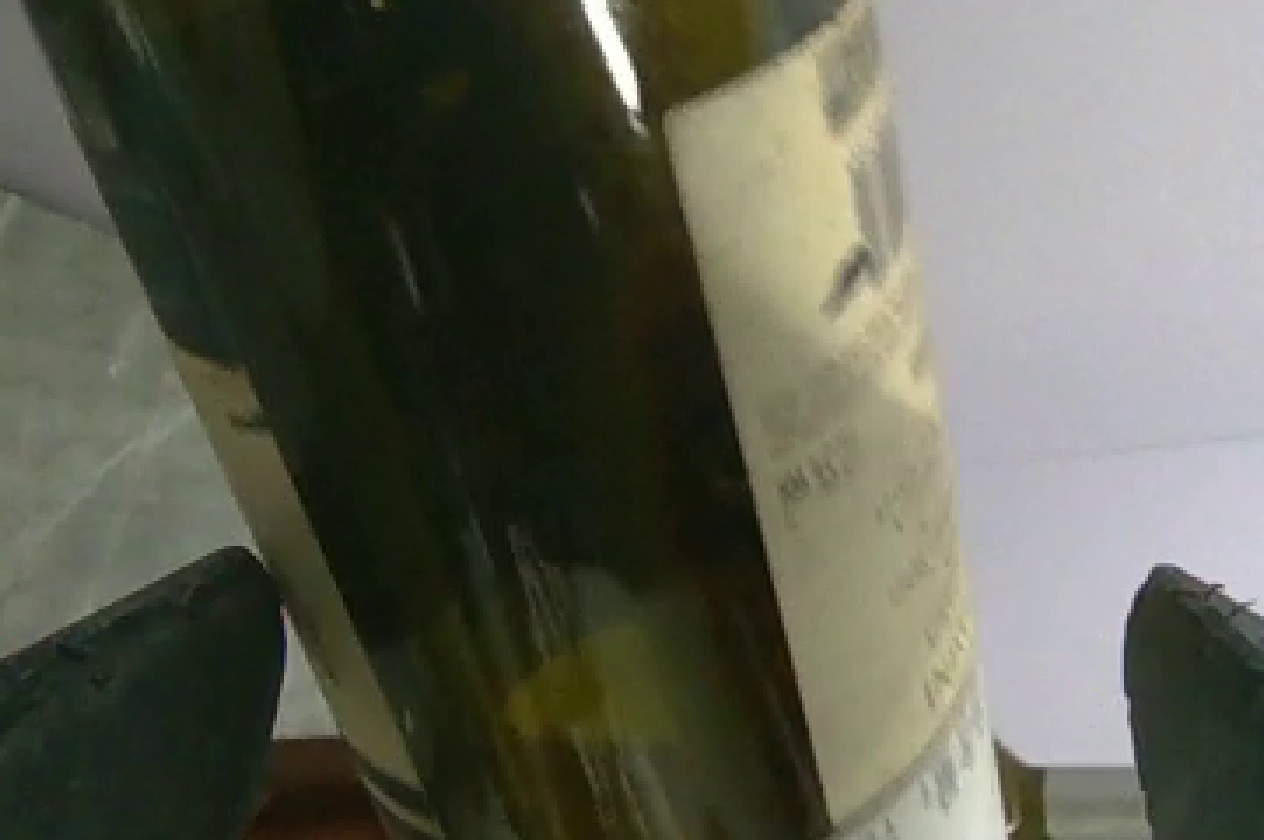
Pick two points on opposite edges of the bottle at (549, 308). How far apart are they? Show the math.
Real size: about 6.3 cm
Endpoints: (212, 441), (896, 172)
Apparent size = sqrt((896 - 212)^2 + (441 - 172)^2) = 735 px
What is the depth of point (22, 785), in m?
0.098
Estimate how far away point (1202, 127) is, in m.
0.447
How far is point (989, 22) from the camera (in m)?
0.387
